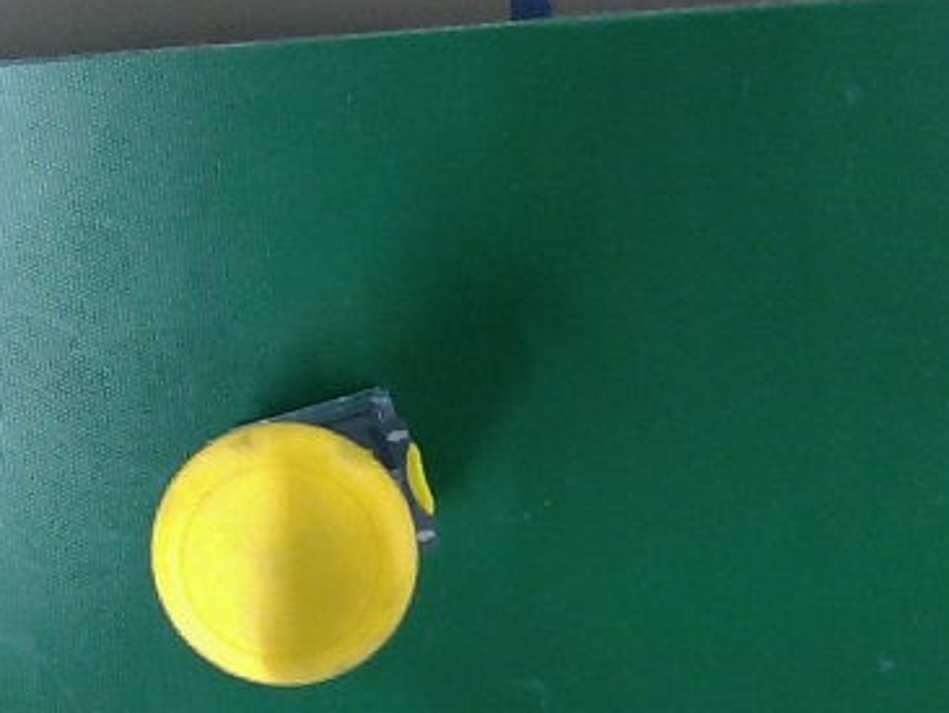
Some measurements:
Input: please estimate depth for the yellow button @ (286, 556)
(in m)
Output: That's 0.184 metres.
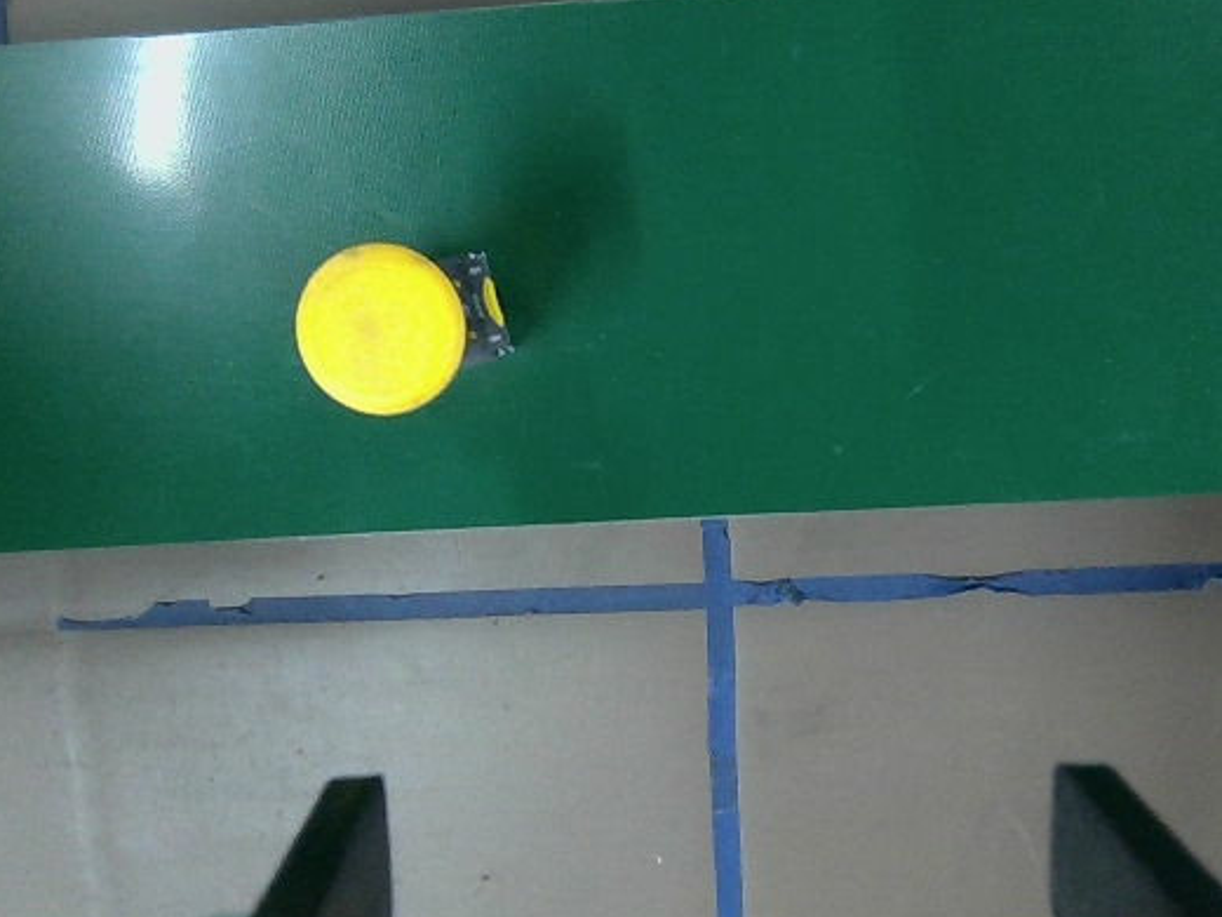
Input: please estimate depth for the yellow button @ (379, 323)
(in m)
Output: That's 0.255 metres.
